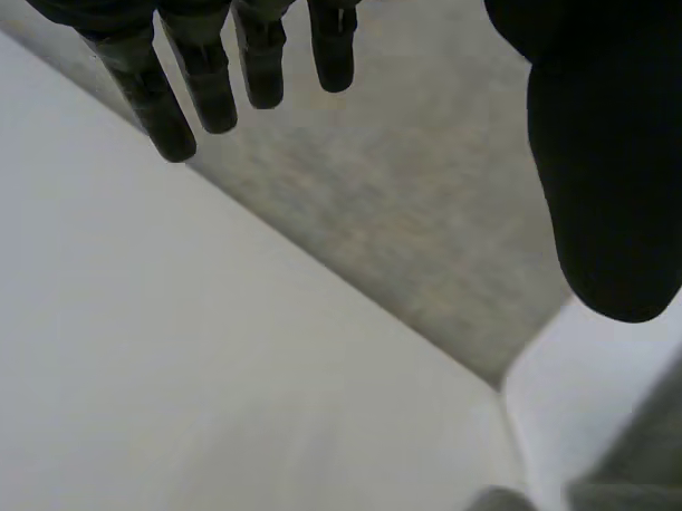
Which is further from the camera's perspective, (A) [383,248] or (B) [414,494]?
(A) [383,248]

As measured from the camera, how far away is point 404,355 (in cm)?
51.7

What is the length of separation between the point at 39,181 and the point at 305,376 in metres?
0.328

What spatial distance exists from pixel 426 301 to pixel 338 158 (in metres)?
0.218

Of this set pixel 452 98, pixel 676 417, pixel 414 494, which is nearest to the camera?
pixel 676 417

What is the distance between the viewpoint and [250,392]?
0.374 meters

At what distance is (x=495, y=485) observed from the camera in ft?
1.303

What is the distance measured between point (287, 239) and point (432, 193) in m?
0.198

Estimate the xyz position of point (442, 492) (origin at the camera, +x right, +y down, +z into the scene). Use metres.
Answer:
(0.087, 0.203, 0.371)

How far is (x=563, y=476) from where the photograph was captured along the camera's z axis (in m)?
0.363

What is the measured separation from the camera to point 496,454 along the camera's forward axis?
0.439 meters

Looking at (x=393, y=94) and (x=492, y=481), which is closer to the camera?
(x=492, y=481)

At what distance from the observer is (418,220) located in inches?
21.82

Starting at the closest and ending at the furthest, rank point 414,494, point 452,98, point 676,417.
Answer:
point 676,417 < point 414,494 < point 452,98

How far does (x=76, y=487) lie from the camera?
0.866 feet

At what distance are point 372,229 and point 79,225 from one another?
32.6cm

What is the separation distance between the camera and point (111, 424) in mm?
300

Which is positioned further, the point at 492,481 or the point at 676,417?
the point at 492,481

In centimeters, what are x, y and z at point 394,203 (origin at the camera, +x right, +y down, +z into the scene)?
(6.8, -6.6, 55.4)

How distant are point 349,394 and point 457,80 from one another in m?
0.370

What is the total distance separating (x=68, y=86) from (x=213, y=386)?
1.552 ft

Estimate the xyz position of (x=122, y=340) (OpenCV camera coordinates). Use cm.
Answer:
(-17.6, 6.9, 35.4)

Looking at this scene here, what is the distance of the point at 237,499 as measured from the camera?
0.301 metres
